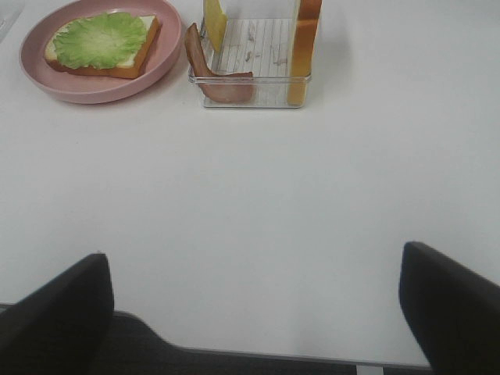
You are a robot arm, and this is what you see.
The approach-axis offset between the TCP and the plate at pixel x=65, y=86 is 15.3 in.
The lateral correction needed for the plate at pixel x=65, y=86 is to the left.
